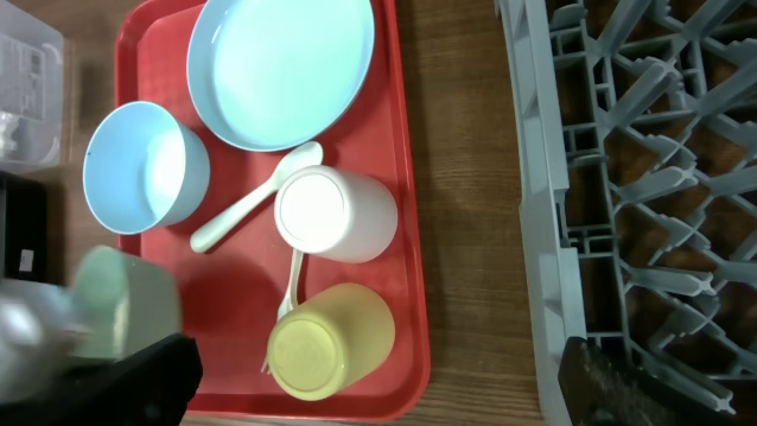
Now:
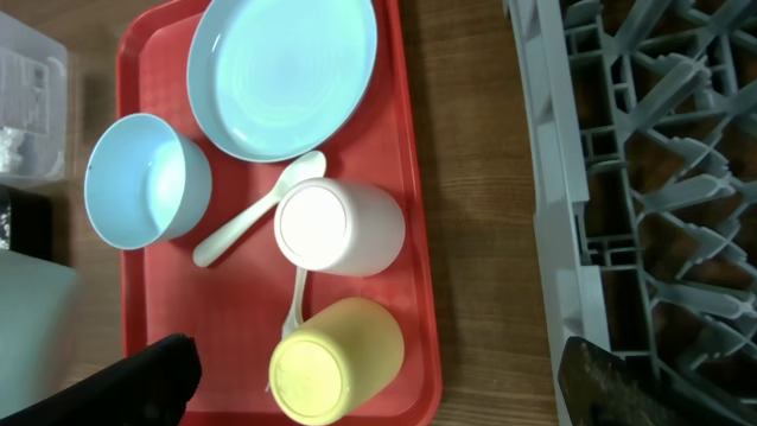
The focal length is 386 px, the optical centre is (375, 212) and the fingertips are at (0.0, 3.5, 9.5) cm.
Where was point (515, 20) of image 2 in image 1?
[505, 21]
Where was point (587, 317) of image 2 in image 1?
[566, 299]
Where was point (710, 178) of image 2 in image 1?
[676, 170]
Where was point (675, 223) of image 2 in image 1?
[648, 214]
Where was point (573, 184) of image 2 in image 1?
[555, 173]
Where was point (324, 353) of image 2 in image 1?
[321, 331]
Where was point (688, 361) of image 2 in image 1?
[657, 341]
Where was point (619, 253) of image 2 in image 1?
[598, 241]
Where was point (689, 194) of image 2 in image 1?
[659, 184]
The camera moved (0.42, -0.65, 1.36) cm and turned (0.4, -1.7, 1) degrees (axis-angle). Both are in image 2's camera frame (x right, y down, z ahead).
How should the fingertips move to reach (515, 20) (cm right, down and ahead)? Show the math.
Same point in image 1: (505, 21)
Lens distortion: small
Corrected for the turn = (505, 21) rotated by (-0.4, 1.7, -1) degrees = (514, 20)
Parallax in x = 514 − 515 = -1 px, too small to triangulate
Estimated depth ≈ 25.3 cm
Right of the camera = (x − centre x) × depth ÷ focal length = (515 − 375) × 25.3 ÷ 386 = 9.2 cm
Down from the camera = (y − centre y) × depth ÷ focal length = (20 − 212) × 25.3 ÷ 386 = -12.6 cm
Offset = (right, down, depth) − fingertips = (9.2, -12.6, 25.3) − (0.0, 3.5, 9.5) = (9.2, -16.1, 15.8) cm
Is that point where the fingertips would close? no
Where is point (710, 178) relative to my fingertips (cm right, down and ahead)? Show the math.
Same point in image 1: (676, 170)
Lens distortion: small
Corrected for the turn = (676, 170) rotated by (-0.4, 1.7, -1) degrees = (694, 166)
Parallax in x = 694 − 710 = -16 px
Pixels from centre = 694 − 375 = 319 px
Depth = (focal length × move right − pixels from centre × move ahead) ÷ parallax = (386 × 0.42 − 319 × 1.36) ÷ (-16) = (162.12 − 433.84) ÷ (-16) = -271.72 ÷ (-16) = 17.0 cm
Right of the camera = (x − centre x) × depth ÷ focal length = (710 − 375) × 17.0 ÷ 386 = 14.8 cm
Down from the camera = (y − centre y) × depth ÷ focal length = (178 − 212) × 17.0 ÷ 386 = -1.5 cm
Offset = (right, down, depth) − fingertips = (14.8, -1.5, 17.0) − (0.0, 3.5, 9.5) = (14.8, -5.0, 7.5) cm
Is that point where the fingertips would close? no
